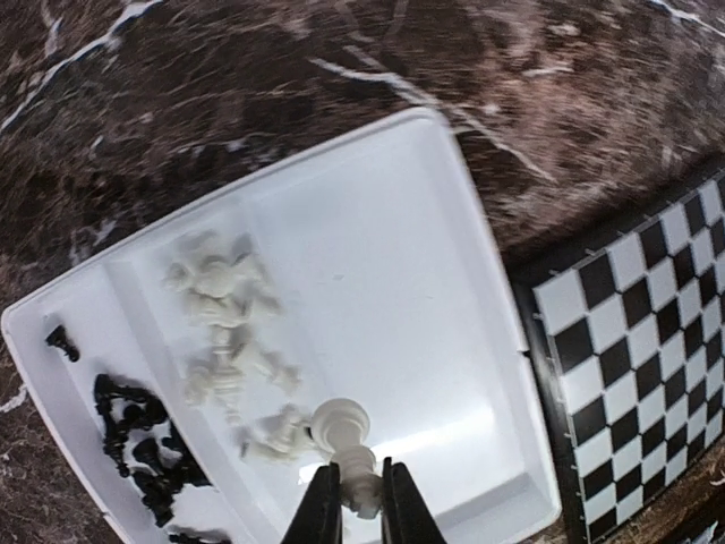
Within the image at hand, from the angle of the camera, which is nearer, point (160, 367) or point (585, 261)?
point (160, 367)

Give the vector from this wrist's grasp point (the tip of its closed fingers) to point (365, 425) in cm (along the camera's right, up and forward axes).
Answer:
(0.2, 0.5, 2.6)

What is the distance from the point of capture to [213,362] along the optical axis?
207 millimetres

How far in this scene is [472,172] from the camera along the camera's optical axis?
0.22 meters

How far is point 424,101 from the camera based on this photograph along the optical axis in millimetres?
214

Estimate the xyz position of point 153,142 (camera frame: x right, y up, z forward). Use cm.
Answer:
(-11.7, 7.7, 20.0)

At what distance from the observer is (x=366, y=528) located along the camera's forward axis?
0.06m

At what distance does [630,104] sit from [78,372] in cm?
43.7

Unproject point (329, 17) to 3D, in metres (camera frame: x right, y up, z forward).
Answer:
(-0.015, 0.157, 0.203)

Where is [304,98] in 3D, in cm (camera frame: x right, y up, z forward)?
(-2.8, 10.0, 20.7)

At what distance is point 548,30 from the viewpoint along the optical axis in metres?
0.22

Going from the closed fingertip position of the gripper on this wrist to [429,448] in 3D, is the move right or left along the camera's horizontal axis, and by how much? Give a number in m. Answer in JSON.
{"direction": "right", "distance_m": 0.047}

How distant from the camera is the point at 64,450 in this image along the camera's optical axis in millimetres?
167

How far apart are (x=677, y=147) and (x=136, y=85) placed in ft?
1.35

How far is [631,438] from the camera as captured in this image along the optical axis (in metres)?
0.23

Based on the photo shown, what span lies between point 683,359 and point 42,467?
519 millimetres

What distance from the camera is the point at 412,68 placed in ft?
0.69

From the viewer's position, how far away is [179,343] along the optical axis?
0.21 meters

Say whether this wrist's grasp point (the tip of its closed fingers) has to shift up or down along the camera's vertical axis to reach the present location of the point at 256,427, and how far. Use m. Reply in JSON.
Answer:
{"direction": "down", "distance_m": 0.038}

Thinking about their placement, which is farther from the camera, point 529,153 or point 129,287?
point 529,153

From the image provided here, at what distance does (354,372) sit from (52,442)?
0.23 meters

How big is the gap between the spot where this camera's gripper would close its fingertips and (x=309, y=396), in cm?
13.0

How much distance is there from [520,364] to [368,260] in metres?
0.10

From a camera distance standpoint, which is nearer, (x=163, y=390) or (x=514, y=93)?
(x=163, y=390)

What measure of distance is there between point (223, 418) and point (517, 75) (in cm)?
28.5
